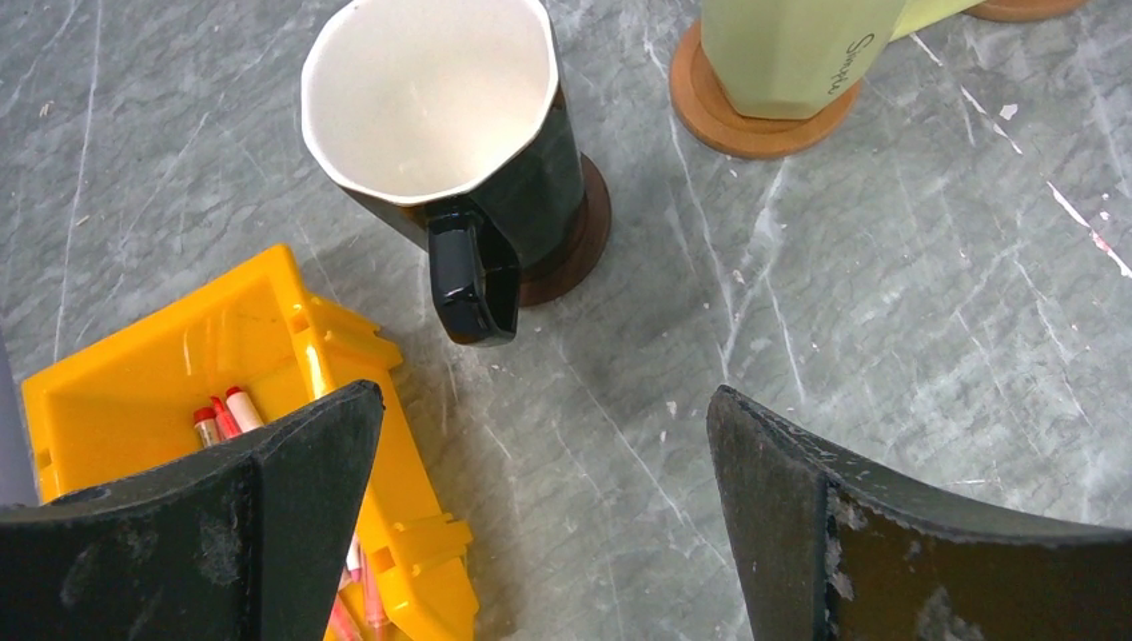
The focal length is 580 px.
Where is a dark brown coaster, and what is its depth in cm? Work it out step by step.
Location: (543, 287)
Edges: (546, 300), (602, 181)
Apparent size = √((602 − 546)² + (300 − 181)²) = 132 px
Physical size ≈ 6.6 cm
Depth = focal length × physical size ÷ apparent size = 580 × 6.6 ÷ 132 = 29.0 cm
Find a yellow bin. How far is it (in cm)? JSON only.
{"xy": [252, 334], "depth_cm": 24.8}
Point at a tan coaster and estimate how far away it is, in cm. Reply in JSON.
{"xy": [744, 136], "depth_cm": 27.2}
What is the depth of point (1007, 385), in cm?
23.5
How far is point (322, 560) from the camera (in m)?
0.113
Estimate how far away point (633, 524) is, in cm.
24.7
